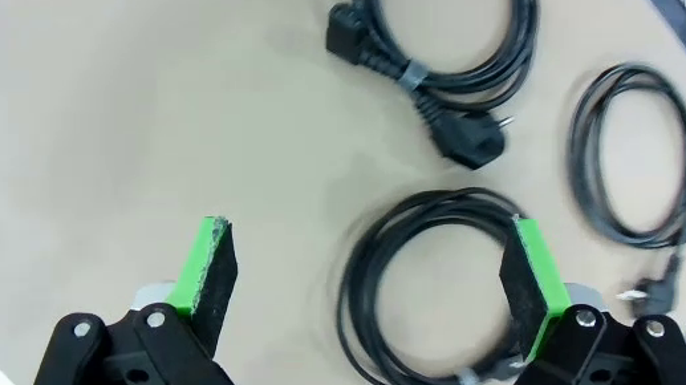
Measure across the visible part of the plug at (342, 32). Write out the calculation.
True size ≈ 2.4 cm
Opposite edges: (327, 29), (365, 37)
Size in pixels = √((365 − 327)² + (37 − 29)²) = 39 px
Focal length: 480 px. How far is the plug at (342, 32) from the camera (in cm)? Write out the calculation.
Depth = focal length × true size ÷ size in pixels = 480 × 2.4 ÷ 39 = 29.5 cm
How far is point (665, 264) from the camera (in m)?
0.368
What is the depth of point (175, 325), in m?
0.093
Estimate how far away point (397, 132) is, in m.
0.325
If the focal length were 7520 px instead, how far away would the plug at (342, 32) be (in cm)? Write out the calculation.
Depth = focal length × true size ÷ size in pixels = 7520 × 2.4 ÷ 39 = 462.8 cm
